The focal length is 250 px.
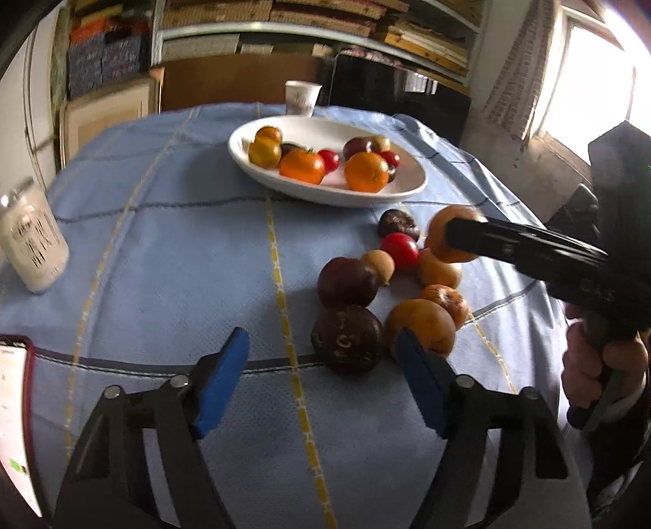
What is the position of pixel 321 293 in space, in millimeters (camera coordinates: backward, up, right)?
(-159, -16, 0)

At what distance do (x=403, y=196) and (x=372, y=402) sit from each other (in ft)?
0.606

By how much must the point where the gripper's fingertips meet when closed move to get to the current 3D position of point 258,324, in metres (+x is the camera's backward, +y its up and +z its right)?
(-0.023, -0.001, -0.040)

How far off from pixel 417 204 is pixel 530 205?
54.82 inches

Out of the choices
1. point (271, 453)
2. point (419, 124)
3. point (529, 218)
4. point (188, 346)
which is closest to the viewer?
point (271, 453)

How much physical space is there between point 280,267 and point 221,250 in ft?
0.166

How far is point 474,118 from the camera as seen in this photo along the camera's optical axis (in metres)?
1.238

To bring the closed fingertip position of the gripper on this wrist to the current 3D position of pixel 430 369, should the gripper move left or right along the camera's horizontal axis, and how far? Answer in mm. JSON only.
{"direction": "right", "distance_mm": 39}

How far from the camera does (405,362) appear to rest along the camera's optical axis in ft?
0.326

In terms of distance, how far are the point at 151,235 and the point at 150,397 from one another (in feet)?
0.563

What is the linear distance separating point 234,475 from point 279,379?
0.209ft

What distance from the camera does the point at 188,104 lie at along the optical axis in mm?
907

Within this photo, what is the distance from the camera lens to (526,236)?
9.2 centimetres

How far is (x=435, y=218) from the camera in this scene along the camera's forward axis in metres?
0.144

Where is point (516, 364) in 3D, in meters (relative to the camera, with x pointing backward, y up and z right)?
(-0.156, -0.084, 0.168)

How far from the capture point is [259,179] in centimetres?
22.5

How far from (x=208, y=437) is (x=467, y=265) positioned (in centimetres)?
27.1

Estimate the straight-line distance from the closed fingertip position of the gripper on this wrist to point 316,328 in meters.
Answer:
0.010

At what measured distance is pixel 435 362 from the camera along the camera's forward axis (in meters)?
0.082

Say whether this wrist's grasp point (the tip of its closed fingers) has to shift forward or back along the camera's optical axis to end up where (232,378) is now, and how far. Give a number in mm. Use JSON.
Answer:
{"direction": "back", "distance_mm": 41}

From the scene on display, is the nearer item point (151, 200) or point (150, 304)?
point (150, 304)

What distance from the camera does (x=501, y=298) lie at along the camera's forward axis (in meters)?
0.211

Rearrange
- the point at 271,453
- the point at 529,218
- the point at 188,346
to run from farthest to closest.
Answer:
the point at 529,218
the point at 188,346
the point at 271,453

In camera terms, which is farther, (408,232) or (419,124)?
(419,124)

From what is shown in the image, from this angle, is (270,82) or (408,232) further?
(270,82)

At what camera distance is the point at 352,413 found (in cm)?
12.4

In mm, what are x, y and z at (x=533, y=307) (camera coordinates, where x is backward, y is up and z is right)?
(-207, -45, 242)
